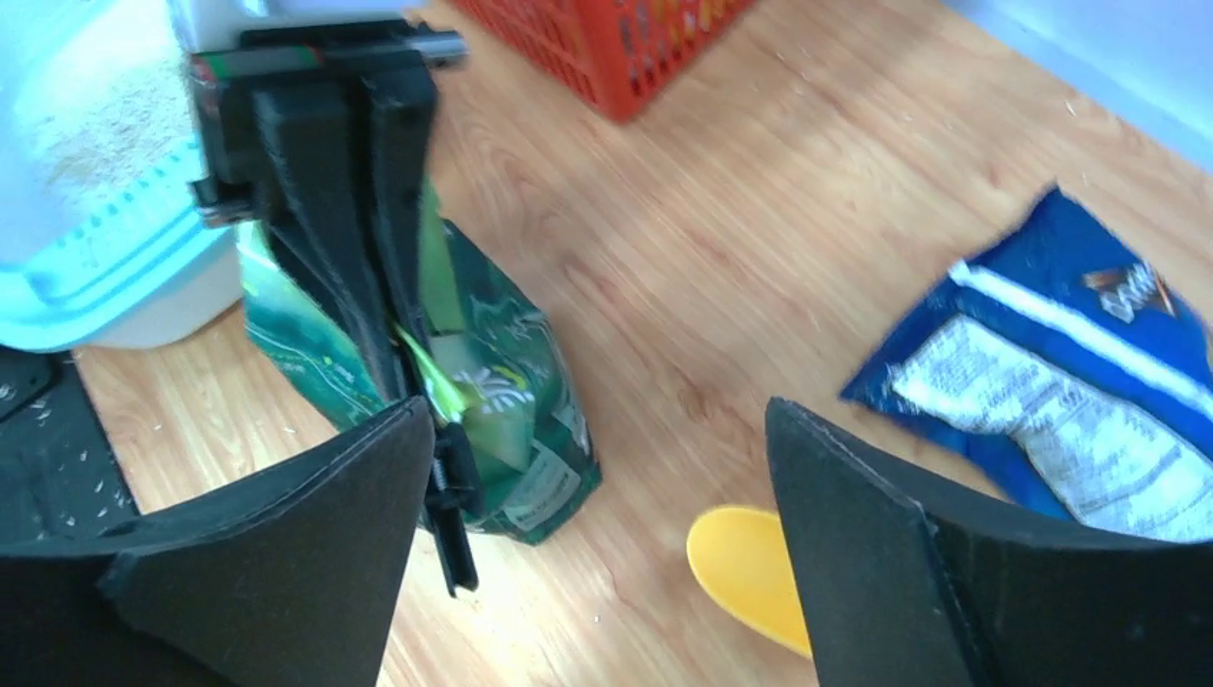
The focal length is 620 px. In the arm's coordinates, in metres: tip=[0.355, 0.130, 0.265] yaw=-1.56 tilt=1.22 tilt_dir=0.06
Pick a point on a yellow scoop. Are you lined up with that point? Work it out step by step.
Yellow scoop: at (738, 558)
Spot straight below the gripper: (650, 504)
Gap right in the image: about 0.050 m
Gap up in the image: about -0.033 m
Image right, in the arm's axes = (cos(yaw), sin(yaw)) = (cos(-1.56), sin(-1.56)) = (0.011, -1.000)
Image up, in the arm's axes = (-sin(yaw), cos(yaw)) = (1.000, 0.011)
Move = gap right * image right + gap up * image up = 0.050 * (0.011, -1.000) + (-0.033) * (1.000, 0.011) = (-0.032, -0.050) m
Goal = tip + move = (0.355, 0.130) + (-0.032, -0.050) = (0.323, 0.080) m
Length of the move = sqrt((-0.032)^2 + (-0.050)^2) = 0.059 m
Lined up (within 0.02 m)? 0.059 >= 0.02, so no
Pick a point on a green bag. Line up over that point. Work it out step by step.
Green bag: at (498, 382)
Spot straight below the gripper: (650, 504)
Gap right in the image: about -0.059 m
Gap up in the image: about 0.044 m
Image right, in the arm's axes = (cos(yaw), sin(yaw)) = (cos(-1.56), sin(-1.56)) = (0.011, -1.000)
Image up, in the arm's axes = (-sin(yaw), cos(yaw)) = (1.000, 0.011)
Move = gap right * image right + gap up * image up = -0.059 * (0.011, -1.000) + 0.044 * (1.000, 0.011) = (0.043, 0.059) m
Goal = tip + move = (0.355, 0.130) + (0.043, 0.059) = (0.398, 0.189) m
Length of the move = sqrt(0.043^2 + 0.059^2) = 0.073 m
Lined up to begin with (within 0.02 m)? 0.073 >= 0.02, so no
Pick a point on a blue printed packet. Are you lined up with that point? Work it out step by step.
Blue printed packet: at (1037, 368)
Spot straight below the gripper: (650, 504)
Gap right in the image: about 0.206 m
Gap up in the image: about 0.059 m
Image right, in the arm's axes = (cos(yaw), sin(yaw)) = (cos(-1.56), sin(-1.56)) = (0.011, -1.000)
Image up, in the arm's axes = (-sin(yaw), cos(yaw)) = (1.000, 0.011)
Move = gap right * image right + gap up * image up = 0.206 * (0.011, -1.000) + 0.059 * (1.000, 0.011) = (0.061, -0.205) m
Goal = tip + move = (0.355, 0.130) + (0.061, -0.205) = (0.416, -0.075) m
Length of the move = sqrt(0.061^2 + (-0.205)^2) = 0.214 m
Lined up (within 0.02 m)? 0.214 >= 0.02, so no
